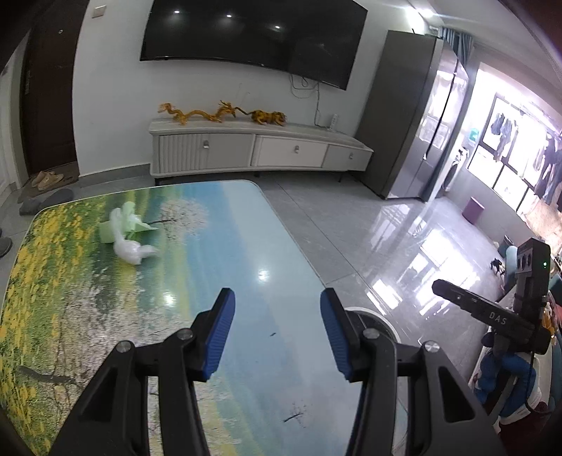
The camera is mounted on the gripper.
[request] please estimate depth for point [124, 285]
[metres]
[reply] That's 0.24 m.
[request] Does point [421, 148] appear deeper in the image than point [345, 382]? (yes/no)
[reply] yes
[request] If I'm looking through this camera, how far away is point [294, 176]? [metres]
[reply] 1.76 m from the camera.
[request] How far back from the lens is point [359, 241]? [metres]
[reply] 1.27 m.
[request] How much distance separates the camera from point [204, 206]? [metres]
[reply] About 0.41 m.
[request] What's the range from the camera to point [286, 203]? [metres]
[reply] Roughly 1.39 m from the viewpoint.
